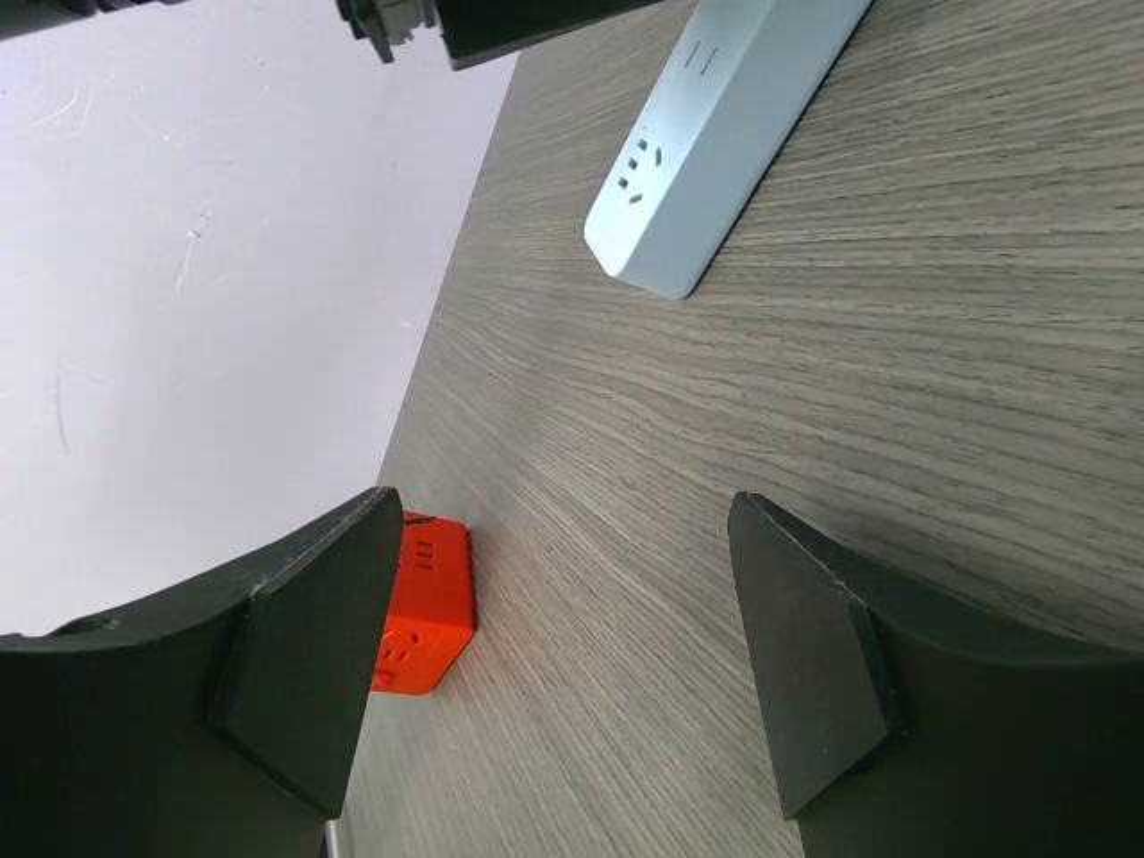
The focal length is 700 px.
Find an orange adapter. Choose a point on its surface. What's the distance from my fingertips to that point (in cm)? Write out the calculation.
Where the fingertips would meet: pixel (561, 512), depth ≈ 14.9 cm
Orange adapter: pixel (431, 621), depth ≈ 28.4 cm
Ahead = object depth − fingertip depth = 28.4 − 14.9 = 13.5 cm
Right of the fingertips ≈ -5.5 cm
Down from the fingertips ≈ 6.0 cm
Straight-line distance = √(ahead² + right² + down²) = √(13.5² + (-5.5)² + 6.0²) = 15.8 cm
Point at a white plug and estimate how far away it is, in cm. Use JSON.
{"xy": [748, 63], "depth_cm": 17.8}
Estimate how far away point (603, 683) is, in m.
0.20
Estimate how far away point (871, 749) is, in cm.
8.1
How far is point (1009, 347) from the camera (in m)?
0.12
